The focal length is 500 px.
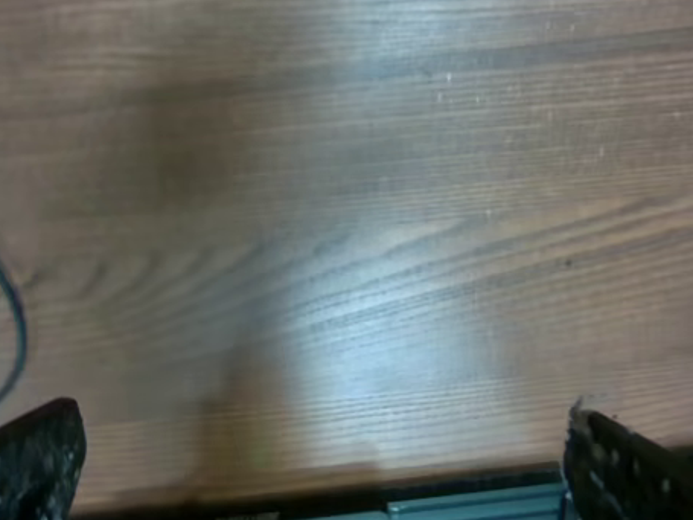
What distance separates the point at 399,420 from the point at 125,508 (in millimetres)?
217

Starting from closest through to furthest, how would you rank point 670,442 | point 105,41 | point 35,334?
1. point 105,41
2. point 35,334
3. point 670,442

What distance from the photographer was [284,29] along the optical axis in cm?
23.9

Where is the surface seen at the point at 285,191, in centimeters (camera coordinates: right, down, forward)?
(-3.4, -3.8, 27.4)

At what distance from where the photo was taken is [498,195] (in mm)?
285

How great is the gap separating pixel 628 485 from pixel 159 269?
0.261 meters

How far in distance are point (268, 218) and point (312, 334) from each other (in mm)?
82

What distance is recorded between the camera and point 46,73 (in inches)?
9.40

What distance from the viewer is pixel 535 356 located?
1.099 ft

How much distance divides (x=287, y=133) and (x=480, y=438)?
0.838 feet

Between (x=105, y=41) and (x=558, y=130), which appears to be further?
(x=558, y=130)

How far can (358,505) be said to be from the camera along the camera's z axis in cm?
35.0

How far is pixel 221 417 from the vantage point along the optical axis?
33.6 centimetres

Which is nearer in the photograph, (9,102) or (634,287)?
(9,102)

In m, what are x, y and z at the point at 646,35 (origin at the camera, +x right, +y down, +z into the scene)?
(0.153, -0.114, 0.254)

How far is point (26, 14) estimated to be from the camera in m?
0.227

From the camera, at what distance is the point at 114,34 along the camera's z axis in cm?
23.4

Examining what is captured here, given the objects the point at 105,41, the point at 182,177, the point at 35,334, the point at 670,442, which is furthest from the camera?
the point at 670,442

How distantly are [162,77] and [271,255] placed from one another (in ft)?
0.364

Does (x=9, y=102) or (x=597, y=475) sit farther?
(x=9, y=102)

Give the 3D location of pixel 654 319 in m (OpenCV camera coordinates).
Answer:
(0.202, 0.039, 0.329)

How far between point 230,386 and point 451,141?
20.7cm

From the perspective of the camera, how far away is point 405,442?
359 mm
